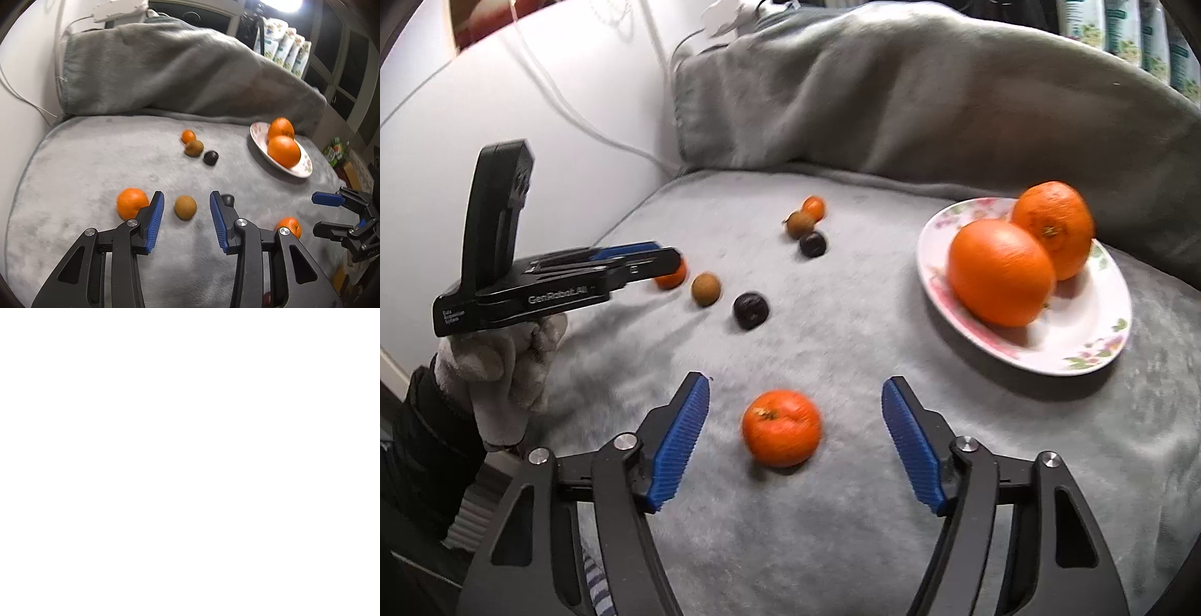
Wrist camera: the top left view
### What is the depth value of the dark fruit at 227,199 (meters)?
0.168m

### Checking: how far is pixel 268,191 from my camera right now (meters)?
0.210m

### Check whether pixel 193,96 lies at a greater depth than pixel 174,211. Return a boolean.
true

### Give me the depth of pixel 277,71. (in meters)
0.270m

### Measure the dark fruit at 227,199 to pixel 229,146, straight line. (in meters)
0.136m

### Camera distance of pixel 223,135 (meters)?
0.302m

### If you stretched a string from pixel 223,135 straight to pixel 268,191, how long would it be (meters)?
0.151m

### Please report the distance between the lens and pixel 229,146. (in meters)
0.277m

